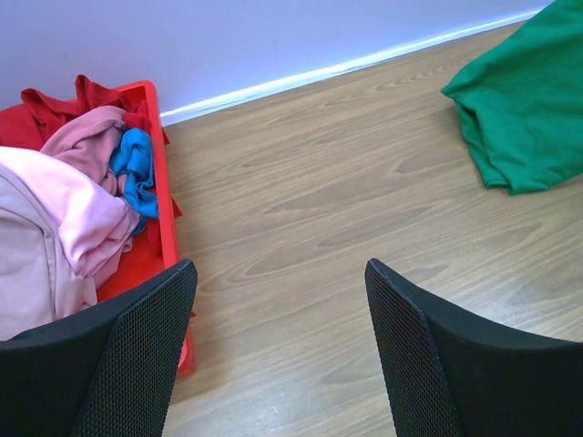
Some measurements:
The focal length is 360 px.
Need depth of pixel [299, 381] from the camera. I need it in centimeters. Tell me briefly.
About 36.0 cm.
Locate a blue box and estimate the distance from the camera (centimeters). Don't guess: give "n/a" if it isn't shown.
n/a
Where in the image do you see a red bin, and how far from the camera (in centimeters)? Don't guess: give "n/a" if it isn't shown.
[152, 100], 50.6 cm
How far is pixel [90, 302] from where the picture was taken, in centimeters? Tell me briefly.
About 40.3 cm.
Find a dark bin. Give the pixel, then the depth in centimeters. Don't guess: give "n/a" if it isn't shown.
n/a
